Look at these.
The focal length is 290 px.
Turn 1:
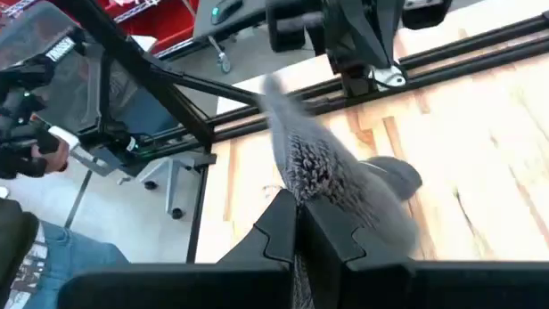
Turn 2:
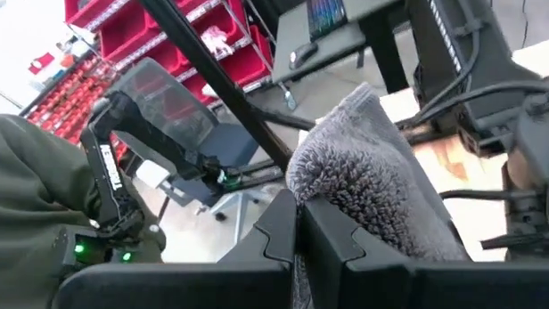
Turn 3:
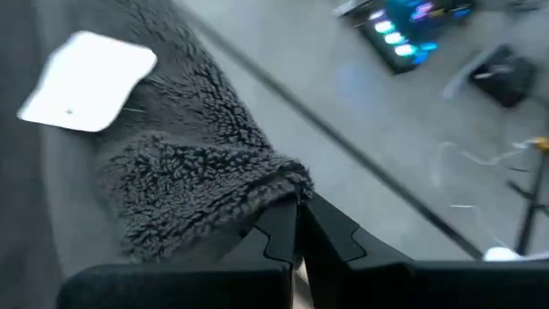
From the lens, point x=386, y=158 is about 67.2 inches away.
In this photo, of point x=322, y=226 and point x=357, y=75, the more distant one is point x=357, y=75.
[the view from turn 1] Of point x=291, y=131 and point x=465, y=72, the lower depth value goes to point x=291, y=131.
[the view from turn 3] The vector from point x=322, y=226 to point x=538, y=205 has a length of 98.0 inches.
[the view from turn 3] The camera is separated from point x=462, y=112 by 83.5 inches.
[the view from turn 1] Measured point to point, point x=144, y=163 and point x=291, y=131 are 29.6 inches apart.
